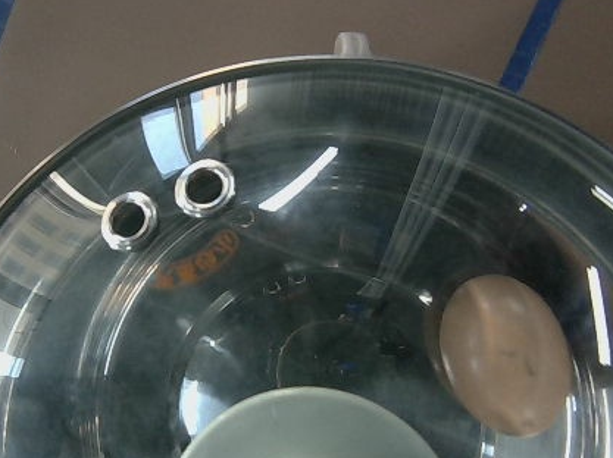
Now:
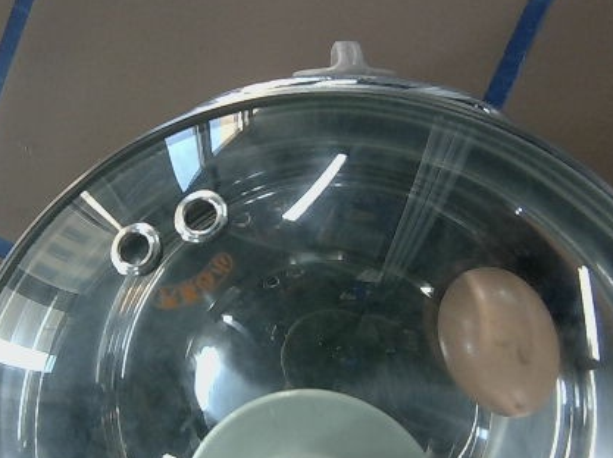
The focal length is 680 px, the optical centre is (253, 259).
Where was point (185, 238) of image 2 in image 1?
moved
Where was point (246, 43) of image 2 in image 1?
[242, 36]
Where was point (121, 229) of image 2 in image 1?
moved
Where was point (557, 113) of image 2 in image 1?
[572, 113]
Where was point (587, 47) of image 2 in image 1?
[604, 43]
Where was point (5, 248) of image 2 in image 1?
out of view
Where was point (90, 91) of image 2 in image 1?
[78, 87]
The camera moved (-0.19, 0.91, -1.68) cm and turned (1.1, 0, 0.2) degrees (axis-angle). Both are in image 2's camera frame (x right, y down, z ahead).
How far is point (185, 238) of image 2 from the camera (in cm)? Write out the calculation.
Match in image 1: it moved, so can't triangulate
Estimated depth ≈ 23.3 cm
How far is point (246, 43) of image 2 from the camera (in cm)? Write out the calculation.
Match in image 1: (242, 36)
Lens distortion: small
Corrected for the turn = (242, 36) rotated by (-1.1, 0, -0.2) degrees = (241, 50)
Parallax in y = 50 - 43 = 7 px, too small to triangulate
Estimated depth ≈ 34.0 cm
